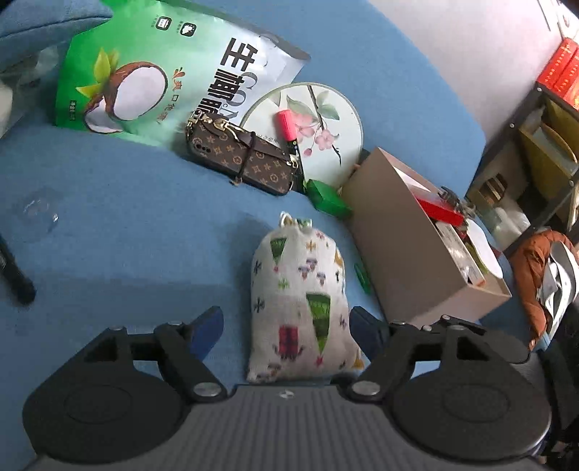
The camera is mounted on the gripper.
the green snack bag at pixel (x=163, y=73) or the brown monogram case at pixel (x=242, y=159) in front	green snack bag
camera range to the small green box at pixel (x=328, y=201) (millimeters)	386
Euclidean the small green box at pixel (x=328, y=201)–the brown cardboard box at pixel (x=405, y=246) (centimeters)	13.2
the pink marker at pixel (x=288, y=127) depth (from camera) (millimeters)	341
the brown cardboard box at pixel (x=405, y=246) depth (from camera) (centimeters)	31.5
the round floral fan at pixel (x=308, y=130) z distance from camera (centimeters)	36.4
